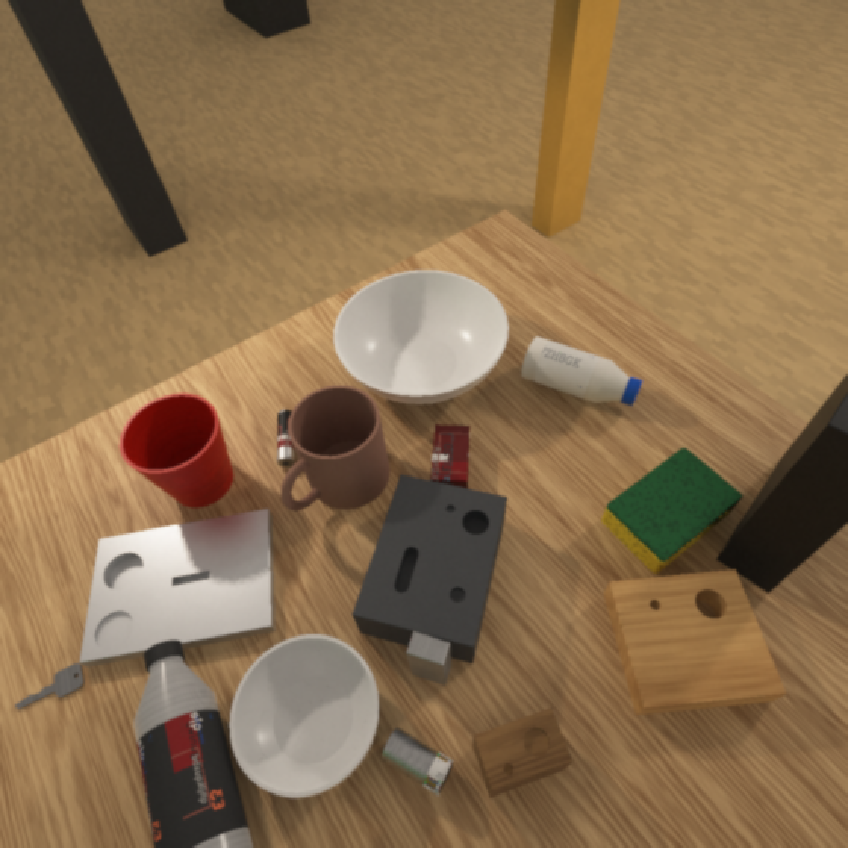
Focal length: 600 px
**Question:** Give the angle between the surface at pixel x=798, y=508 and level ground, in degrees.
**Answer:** 90°.

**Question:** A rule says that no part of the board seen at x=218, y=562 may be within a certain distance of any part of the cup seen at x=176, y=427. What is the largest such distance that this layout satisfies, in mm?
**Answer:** 21 millimeters.

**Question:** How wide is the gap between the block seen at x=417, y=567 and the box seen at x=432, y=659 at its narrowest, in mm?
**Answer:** 4 millimeters.

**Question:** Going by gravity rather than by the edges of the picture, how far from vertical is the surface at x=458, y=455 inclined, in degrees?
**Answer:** 90°.

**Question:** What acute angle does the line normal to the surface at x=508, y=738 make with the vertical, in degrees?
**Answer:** 0°.

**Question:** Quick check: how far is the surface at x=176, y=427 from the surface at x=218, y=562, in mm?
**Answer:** 148 millimeters.

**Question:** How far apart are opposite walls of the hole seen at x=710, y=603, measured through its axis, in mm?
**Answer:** 25 millimeters.

